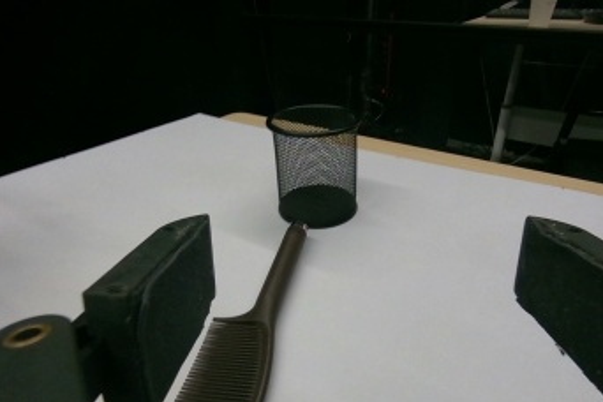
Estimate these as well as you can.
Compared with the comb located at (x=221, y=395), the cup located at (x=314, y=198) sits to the right in the photo.
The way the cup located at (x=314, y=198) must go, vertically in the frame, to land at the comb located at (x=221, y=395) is down.
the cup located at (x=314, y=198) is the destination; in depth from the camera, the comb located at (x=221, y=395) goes farther
